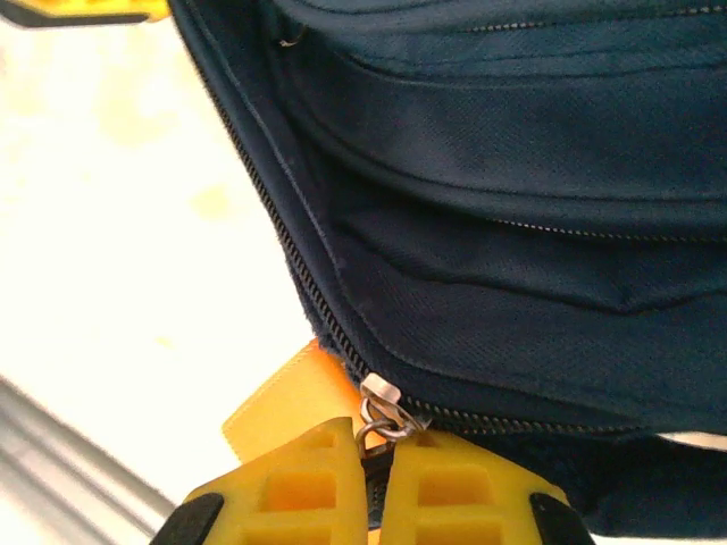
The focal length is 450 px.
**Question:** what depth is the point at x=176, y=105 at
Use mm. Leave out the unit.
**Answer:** 221

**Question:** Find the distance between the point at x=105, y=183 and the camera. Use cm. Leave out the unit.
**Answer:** 24.8

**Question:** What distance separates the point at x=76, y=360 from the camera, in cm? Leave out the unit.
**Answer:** 27.2

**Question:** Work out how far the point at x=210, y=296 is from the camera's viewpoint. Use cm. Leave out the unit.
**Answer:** 22.1

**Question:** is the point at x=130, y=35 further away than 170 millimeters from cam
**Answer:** yes

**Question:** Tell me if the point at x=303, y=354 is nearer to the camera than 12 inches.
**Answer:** yes

